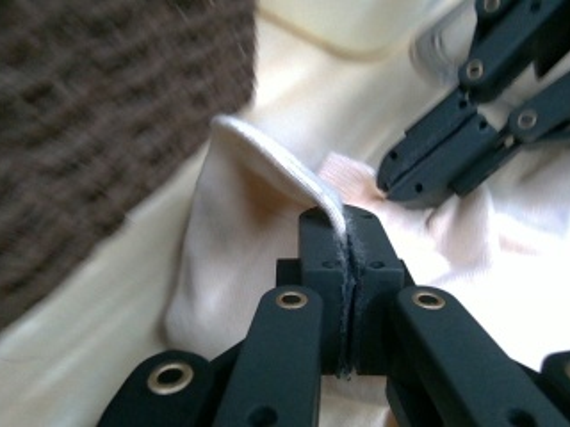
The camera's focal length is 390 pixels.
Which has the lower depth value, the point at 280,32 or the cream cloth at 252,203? The cream cloth at 252,203.
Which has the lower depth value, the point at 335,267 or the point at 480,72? The point at 335,267.
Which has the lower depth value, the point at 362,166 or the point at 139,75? The point at 139,75.
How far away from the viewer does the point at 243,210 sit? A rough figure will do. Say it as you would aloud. Eleven centimetres.
